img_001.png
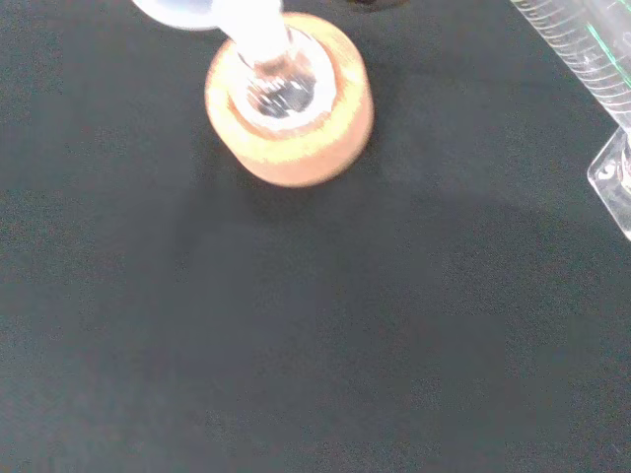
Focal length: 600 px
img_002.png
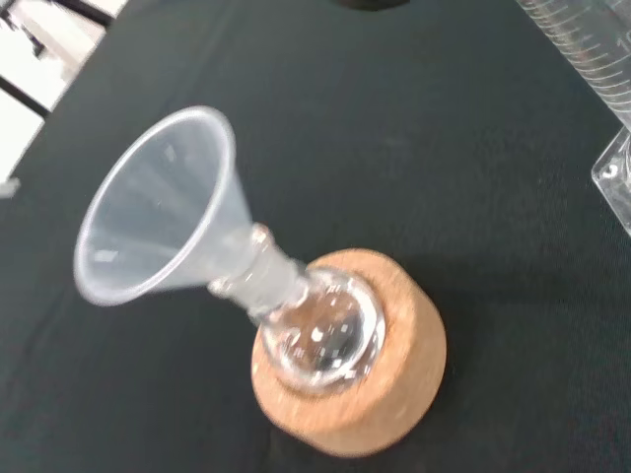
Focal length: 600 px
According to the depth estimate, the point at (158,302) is 383 mm from the camera.
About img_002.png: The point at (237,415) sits 295 mm from the camera.
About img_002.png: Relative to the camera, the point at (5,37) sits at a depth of 3279 mm.
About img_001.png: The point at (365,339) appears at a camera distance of 284 mm.
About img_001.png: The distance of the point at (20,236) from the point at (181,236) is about 95 mm.
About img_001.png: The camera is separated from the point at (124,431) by 294 mm.
